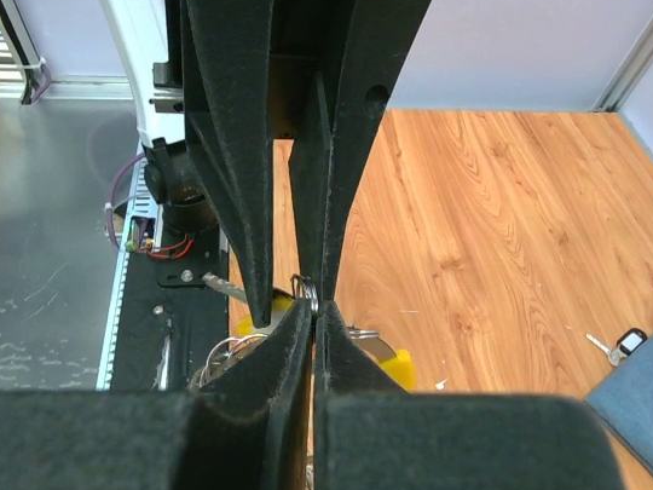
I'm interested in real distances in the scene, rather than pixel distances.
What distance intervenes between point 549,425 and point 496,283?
607mm

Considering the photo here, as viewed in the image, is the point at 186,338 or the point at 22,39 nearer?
the point at 186,338

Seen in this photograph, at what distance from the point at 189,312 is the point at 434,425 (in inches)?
20.88

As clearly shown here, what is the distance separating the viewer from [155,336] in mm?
510

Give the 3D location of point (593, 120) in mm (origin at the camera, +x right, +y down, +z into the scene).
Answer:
(489, -228, 847)

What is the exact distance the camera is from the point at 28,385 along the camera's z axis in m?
0.467

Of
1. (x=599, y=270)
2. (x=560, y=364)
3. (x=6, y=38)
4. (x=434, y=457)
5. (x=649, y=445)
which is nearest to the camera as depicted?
(x=434, y=457)

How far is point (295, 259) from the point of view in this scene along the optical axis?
0.595 m

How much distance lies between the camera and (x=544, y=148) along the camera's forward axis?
78.3cm

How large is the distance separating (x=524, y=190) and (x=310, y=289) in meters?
0.645

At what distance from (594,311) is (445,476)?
65.7cm

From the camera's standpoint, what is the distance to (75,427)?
0.032m

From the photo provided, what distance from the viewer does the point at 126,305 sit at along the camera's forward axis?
529mm

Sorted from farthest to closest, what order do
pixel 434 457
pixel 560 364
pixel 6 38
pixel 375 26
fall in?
pixel 6 38
pixel 560 364
pixel 375 26
pixel 434 457

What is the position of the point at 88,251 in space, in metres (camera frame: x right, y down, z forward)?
(-0.286, 0.007, 0.570)

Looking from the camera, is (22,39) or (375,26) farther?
(22,39)

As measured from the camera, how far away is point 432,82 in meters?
0.844

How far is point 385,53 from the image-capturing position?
5.16 inches

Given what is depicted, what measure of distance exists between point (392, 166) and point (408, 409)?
0.705 meters

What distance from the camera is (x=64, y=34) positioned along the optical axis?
27.81 inches

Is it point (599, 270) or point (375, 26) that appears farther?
point (599, 270)

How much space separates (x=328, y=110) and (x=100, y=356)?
1.477ft

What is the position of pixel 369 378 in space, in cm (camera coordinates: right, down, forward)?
(0.8, 2.4, 8.5)
